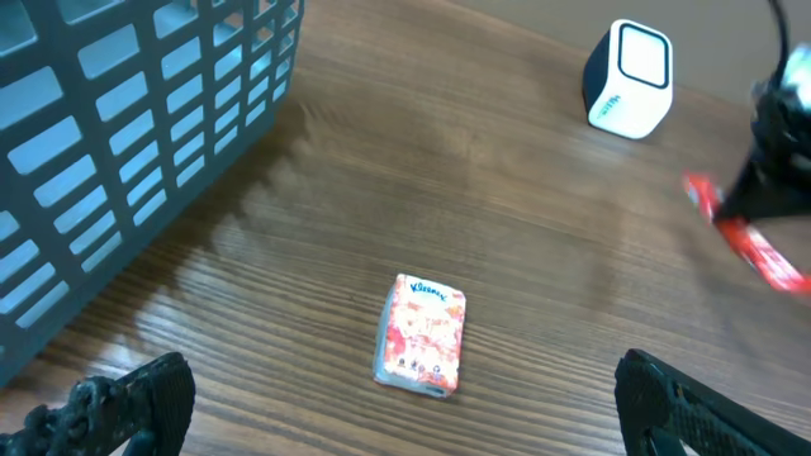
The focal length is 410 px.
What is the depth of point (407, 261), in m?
0.337
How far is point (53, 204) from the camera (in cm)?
17.1
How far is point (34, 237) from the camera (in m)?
0.173
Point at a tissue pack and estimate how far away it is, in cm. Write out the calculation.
Location: (422, 332)
Opposite edges: (413, 392), (426, 280)
Size in pixels = sqrt((426 - 413)^2 + (392 - 280)^2) = 113 px
True size ≈ 7.6 cm
Depth = focal length * true size / size in pixels = 410 * 7.6 / 113 = 27.6 cm
